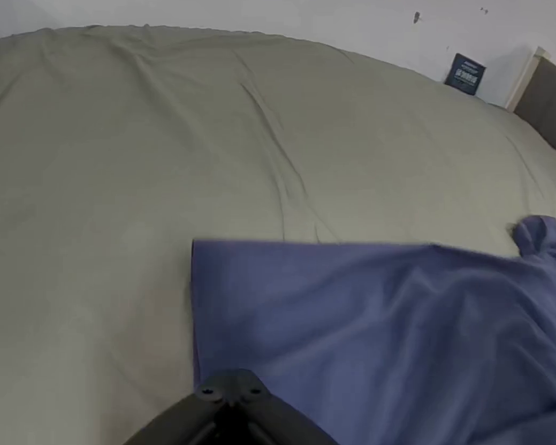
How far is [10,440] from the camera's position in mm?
107

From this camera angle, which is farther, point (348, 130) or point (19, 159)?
point (348, 130)

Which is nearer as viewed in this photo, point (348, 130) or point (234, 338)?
point (234, 338)

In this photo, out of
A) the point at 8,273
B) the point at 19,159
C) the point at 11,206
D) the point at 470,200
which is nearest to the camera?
the point at 8,273

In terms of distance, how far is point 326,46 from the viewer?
0.829m

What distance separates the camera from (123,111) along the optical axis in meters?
0.357

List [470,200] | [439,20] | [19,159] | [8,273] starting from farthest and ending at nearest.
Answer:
[439,20]
[470,200]
[19,159]
[8,273]

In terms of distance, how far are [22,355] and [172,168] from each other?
226mm

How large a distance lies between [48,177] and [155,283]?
18.0 centimetres

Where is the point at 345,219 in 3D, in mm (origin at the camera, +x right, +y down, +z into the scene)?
(70, -4, 308)

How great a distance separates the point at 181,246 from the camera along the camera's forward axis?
0.242 meters

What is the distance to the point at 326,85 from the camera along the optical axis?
55.5 centimetres

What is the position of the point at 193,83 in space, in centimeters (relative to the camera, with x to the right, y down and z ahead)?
(-12.9, -22.6, 44.4)

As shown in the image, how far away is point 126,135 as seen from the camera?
1.056 feet

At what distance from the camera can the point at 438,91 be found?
79.7cm

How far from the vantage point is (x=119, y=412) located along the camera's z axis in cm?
14.9

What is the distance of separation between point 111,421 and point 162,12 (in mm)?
1016

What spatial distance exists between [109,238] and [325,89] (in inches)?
18.48

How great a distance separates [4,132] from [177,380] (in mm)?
400

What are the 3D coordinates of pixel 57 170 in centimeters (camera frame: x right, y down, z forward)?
(-23.2, -6.0, 26.4)

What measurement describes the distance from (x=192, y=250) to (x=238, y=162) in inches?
5.13

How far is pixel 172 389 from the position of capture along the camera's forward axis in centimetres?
17.0

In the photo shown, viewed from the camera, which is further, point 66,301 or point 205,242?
point 205,242
